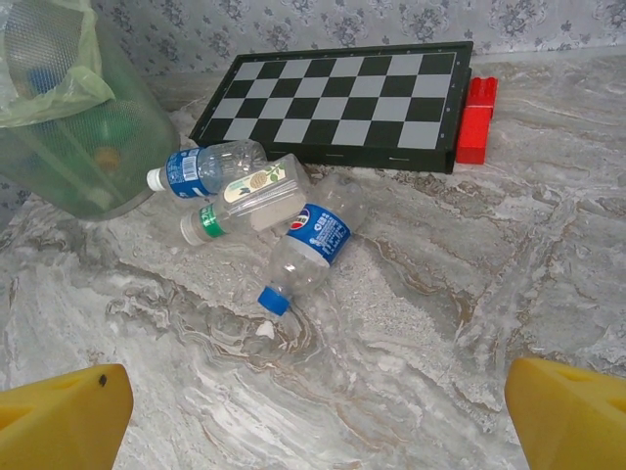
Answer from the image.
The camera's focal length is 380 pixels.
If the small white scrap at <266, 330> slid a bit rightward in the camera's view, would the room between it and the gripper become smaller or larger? Smaller
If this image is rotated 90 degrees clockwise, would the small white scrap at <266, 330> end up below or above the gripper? Above
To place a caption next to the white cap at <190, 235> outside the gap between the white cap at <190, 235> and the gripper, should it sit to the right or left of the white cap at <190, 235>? Left
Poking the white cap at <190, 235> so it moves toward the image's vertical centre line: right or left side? Left
